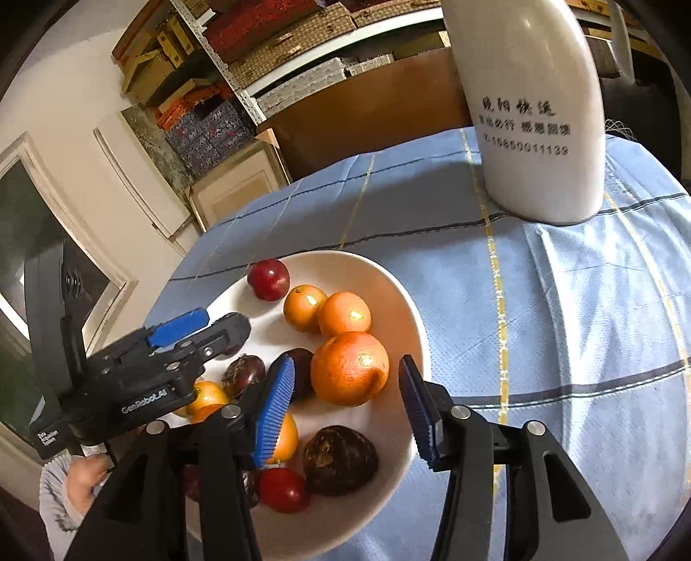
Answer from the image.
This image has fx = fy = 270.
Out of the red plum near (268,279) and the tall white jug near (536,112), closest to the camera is the tall white jug.
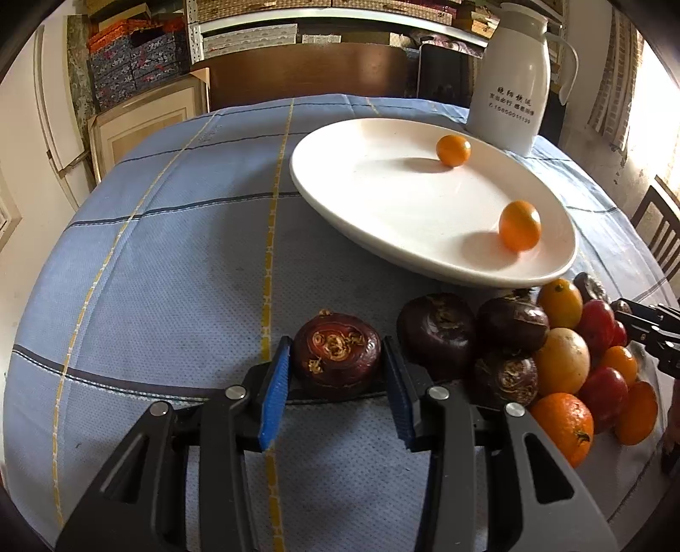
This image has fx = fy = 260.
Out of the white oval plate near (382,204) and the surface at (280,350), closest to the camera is the surface at (280,350).
